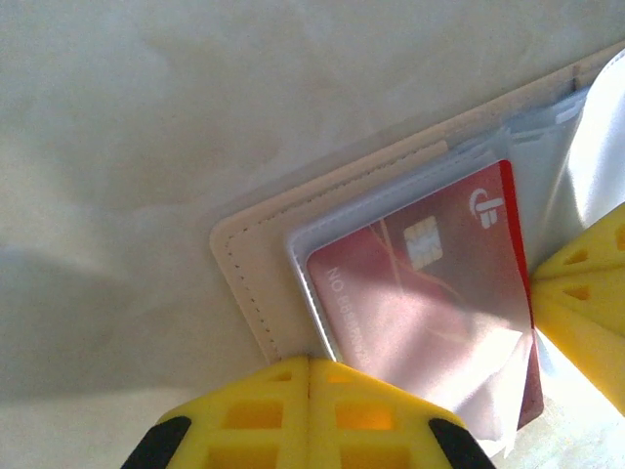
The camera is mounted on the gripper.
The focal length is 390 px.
Horizontal move in the image needed to bring the red credit card @ (x=430, y=283) to the card holder @ (x=249, y=283): left.
Gripper direction (vertical, image) to get away from the red credit card @ (x=430, y=283): down.
Gripper direction (vertical, image) to get away from the card holder @ (x=249, y=283): down.
